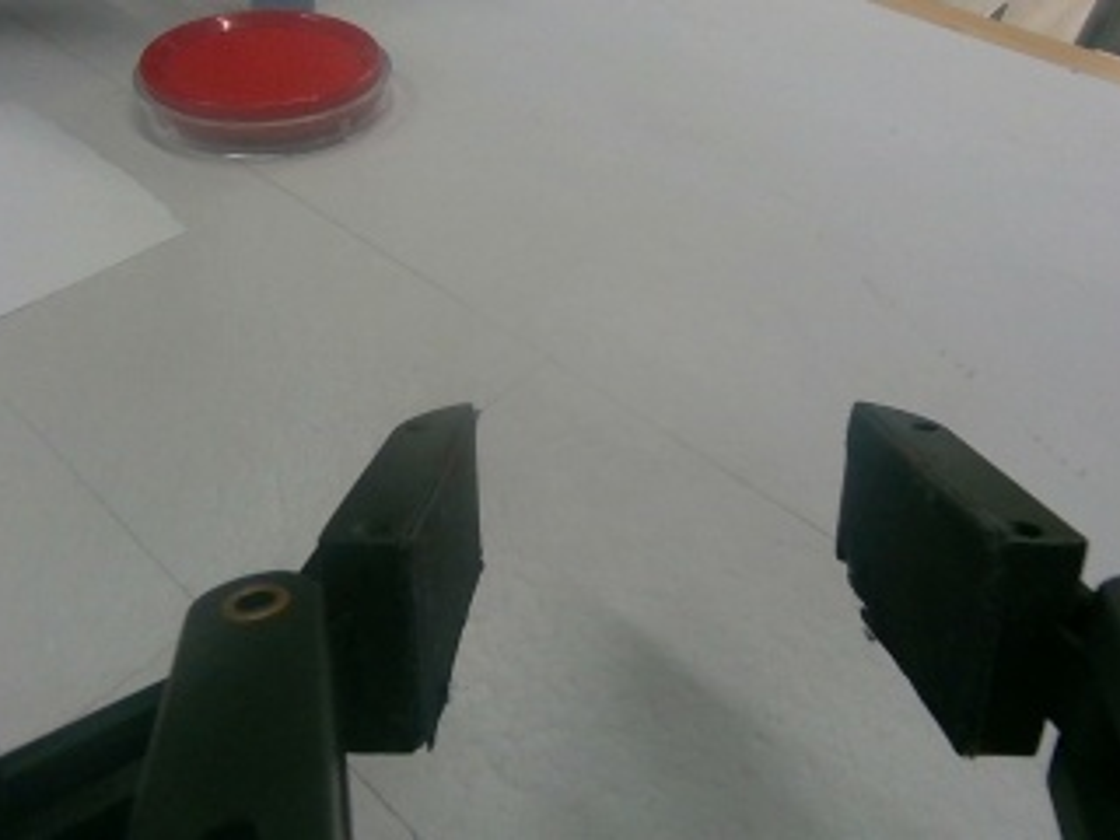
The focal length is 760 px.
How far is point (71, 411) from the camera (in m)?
0.162
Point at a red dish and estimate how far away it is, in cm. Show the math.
Pixel: (264, 71)
Edges: (138, 78), (383, 78)
Size in the image = 383 − 138 = 245 px
Actual size ≈ 7.4 cm
Distance = focal length × actual size ÷ size in the image = 760 × 7.4 ÷ 245 = 23.0 cm
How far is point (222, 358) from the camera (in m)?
0.176
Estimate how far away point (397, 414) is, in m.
0.169
